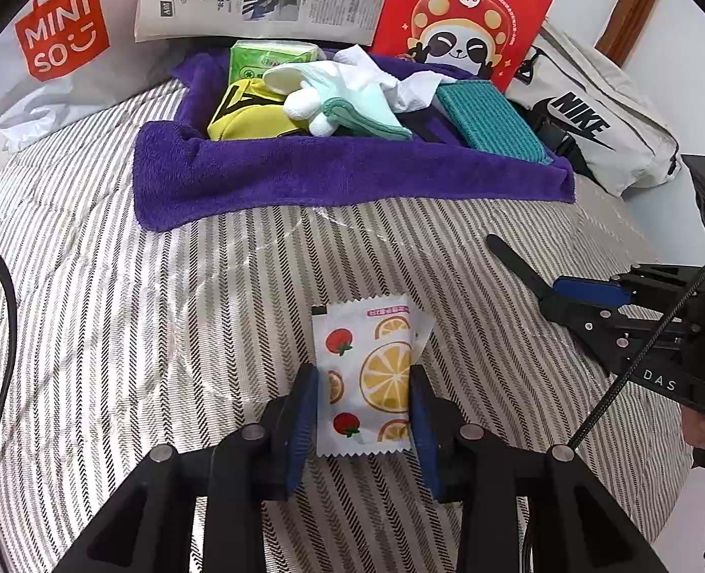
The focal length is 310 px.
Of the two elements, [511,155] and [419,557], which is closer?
[419,557]

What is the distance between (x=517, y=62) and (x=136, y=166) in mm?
484

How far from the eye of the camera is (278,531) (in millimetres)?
86

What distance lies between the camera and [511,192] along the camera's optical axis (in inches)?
9.14

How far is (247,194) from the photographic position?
0.160 m

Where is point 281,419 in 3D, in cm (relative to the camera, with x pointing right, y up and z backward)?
(-2.1, -3.9, -8.3)

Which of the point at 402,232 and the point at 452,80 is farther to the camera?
the point at 452,80

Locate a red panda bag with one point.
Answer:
(466, 9)

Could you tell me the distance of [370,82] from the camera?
0.626 ft

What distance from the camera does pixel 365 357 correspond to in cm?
11.5

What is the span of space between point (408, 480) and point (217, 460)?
0.080 metres

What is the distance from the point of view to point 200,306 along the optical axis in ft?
0.428

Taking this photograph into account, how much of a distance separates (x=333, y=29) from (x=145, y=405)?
0.373m

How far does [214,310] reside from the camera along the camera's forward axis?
0.430 ft

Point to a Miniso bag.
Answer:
(56, 44)

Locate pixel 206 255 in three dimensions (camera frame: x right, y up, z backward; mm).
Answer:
(-74, 16, -145)

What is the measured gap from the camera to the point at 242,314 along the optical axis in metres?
0.134

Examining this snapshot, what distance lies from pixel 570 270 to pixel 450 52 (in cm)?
30.7

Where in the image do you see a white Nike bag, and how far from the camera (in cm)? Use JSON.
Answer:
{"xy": [592, 125], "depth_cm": 31.2}

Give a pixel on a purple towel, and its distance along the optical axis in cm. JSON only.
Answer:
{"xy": [344, 180], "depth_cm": 17.1}

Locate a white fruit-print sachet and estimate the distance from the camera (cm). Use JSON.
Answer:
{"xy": [368, 373], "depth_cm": 11.2}

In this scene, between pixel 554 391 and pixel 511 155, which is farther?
pixel 511 155
